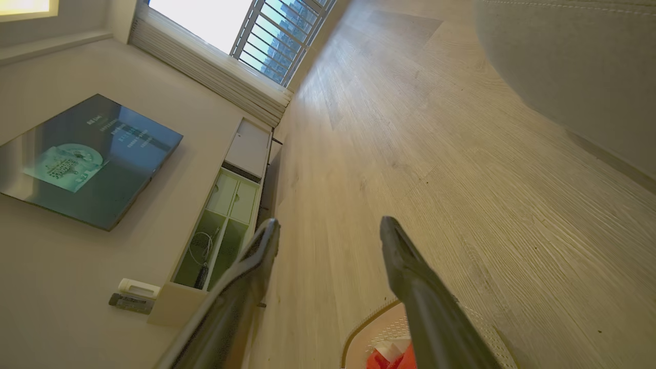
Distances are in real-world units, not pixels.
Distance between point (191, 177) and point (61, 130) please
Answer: 0.87 metres.
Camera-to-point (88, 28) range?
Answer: 2.84 metres.
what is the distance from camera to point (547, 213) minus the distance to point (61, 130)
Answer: -1.20 metres.
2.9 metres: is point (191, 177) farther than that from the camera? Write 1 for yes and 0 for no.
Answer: 0
